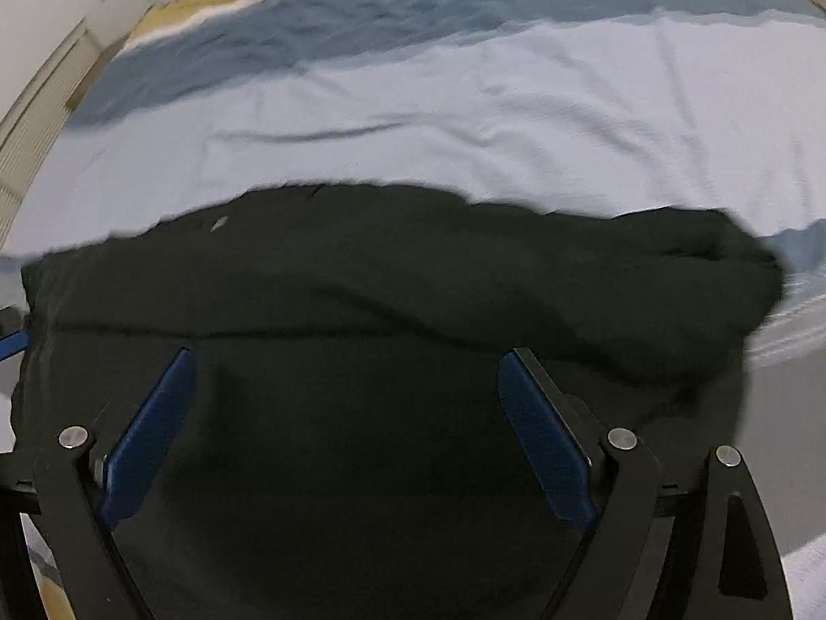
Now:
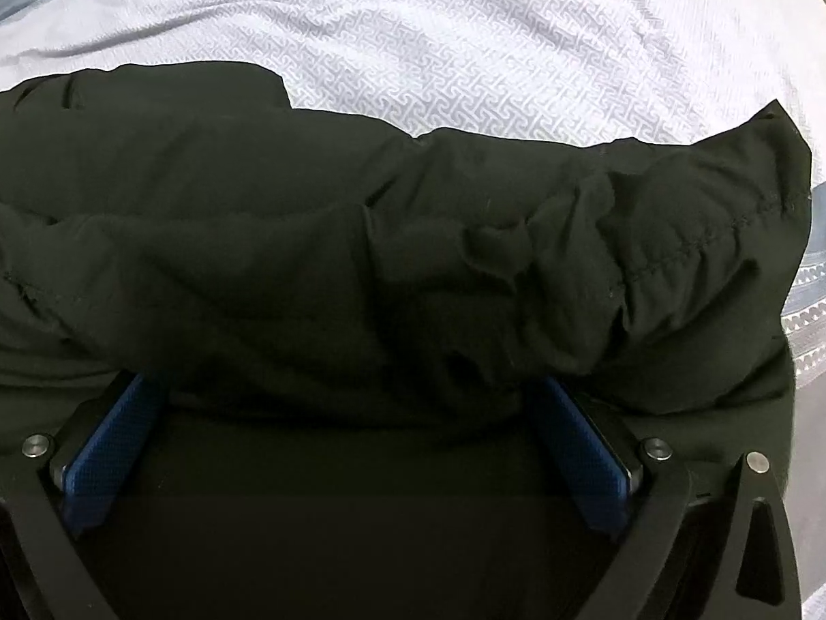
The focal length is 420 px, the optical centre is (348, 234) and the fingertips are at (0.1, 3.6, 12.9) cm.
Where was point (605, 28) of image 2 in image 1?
[656, 136]
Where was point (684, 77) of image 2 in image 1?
[709, 162]
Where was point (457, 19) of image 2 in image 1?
[565, 138]
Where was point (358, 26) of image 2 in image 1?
[505, 141]
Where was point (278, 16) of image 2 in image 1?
[451, 131]
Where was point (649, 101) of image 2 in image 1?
[680, 185]
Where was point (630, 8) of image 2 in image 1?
[675, 114]
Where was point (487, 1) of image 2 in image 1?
[583, 123]
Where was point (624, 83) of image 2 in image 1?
[664, 175]
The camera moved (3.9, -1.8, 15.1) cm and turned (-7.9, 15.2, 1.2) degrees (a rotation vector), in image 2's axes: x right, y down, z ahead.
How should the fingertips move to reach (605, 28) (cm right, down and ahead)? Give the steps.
Match in image 1: (656, 136)
Lens distortion: too large to triangulate
Estimated depth ≈ 18.9 cm
Right of the camera ≈ 15.0 cm
Down from the camera ≈ -12.0 cm
From the fingertips = (right, down, depth) - fingertips = (15.0, -12.0, 18.9) - (0.1, 3.6, 12.9) = (14.9, -15.6, 6.0) cm
Between the fingers? no
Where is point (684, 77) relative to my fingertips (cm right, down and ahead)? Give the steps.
Match in image 1: (709, 162)
Lens distortion: too large to triangulate
Estimated depth ≈ 16.9 cm
Right of the camera ≈ 19.2 cm
Down from the camera ≈ -9.0 cm
From the fingertips = (right, down, depth) - fingertips = (19.2, -9.0, 16.9) - (0.1, 3.6, 12.9) = (19.1, -12.6, 4.0) cm
Between the fingers? no
